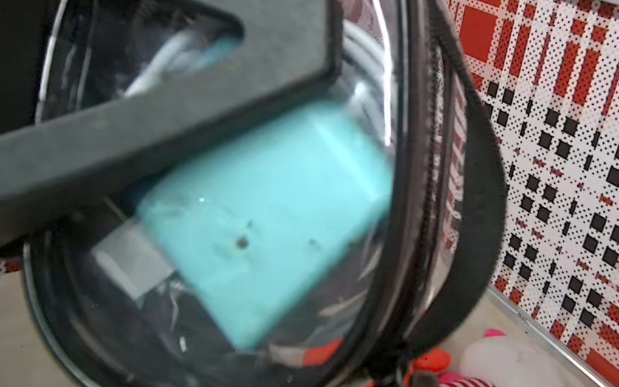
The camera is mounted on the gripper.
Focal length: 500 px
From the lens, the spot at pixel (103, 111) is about 89 mm away.
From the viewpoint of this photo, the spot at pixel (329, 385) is 90 mm away.
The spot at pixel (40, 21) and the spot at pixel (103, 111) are 30 mm apart.
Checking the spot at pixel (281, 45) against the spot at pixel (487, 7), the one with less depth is the spot at pixel (281, 45).
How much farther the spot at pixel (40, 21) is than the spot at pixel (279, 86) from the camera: 21 mm.
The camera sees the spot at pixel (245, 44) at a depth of 86 mm.
